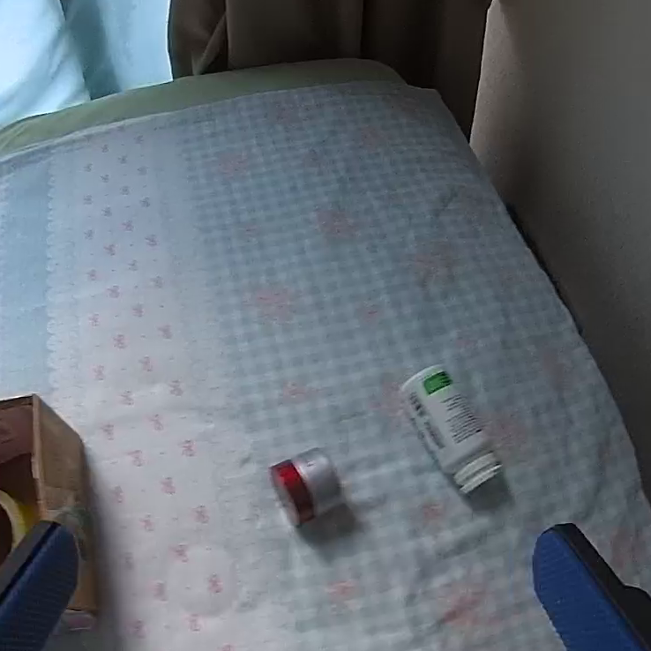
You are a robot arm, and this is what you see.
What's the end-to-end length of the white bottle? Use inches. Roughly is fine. 4 in
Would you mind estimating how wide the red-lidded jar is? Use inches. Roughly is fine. 2 in
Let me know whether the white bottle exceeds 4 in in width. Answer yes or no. No
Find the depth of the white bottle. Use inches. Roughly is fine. 17 in
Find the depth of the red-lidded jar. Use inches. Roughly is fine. 16 in
